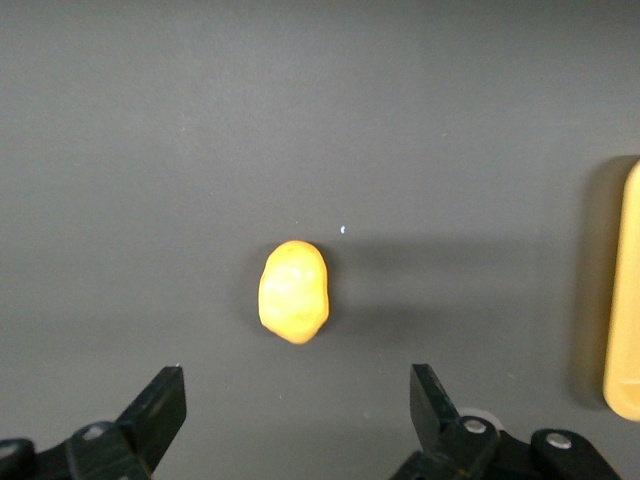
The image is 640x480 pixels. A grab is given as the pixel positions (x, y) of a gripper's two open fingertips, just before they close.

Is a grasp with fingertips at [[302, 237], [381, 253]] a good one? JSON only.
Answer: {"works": false, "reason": "finger_hits_object"}

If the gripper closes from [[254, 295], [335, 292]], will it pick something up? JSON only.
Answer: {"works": true}

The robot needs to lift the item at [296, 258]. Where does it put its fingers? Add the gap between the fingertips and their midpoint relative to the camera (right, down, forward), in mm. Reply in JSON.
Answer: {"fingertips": [[250, 289], [339, 288]], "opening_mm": 81, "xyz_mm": [-26, 41, 355]}

